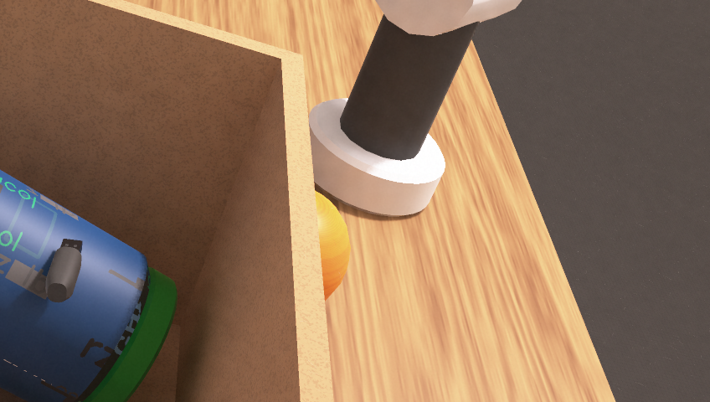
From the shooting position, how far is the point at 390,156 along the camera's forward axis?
817 millimetres

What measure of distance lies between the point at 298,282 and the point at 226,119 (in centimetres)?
17.8

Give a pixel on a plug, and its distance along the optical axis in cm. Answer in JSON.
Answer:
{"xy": [64, 270], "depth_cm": 47.7}

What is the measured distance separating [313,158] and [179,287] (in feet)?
0.69

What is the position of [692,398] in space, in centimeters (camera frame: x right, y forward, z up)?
(68.2, 242.6, -39.8)

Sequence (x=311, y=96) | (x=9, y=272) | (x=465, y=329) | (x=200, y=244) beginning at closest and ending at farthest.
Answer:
(x=9, y=272), (x=200, y=244), (x=465, y=329), (x=311, y=96)

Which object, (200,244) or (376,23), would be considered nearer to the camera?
(200,244)

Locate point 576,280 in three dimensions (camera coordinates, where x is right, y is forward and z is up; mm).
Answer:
(488, 2651, -174)

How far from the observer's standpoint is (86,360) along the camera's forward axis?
0.51 m

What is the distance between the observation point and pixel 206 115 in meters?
0.57

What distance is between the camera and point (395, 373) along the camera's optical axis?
682mm

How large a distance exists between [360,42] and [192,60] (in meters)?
0.51

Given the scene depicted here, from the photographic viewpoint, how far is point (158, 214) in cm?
60.4

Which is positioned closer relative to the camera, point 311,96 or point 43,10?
point 43,10

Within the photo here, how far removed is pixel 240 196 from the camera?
0.57m

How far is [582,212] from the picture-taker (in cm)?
293.8

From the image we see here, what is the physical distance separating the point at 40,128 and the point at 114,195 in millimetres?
50

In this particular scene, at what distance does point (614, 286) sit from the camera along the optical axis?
2.69 metres
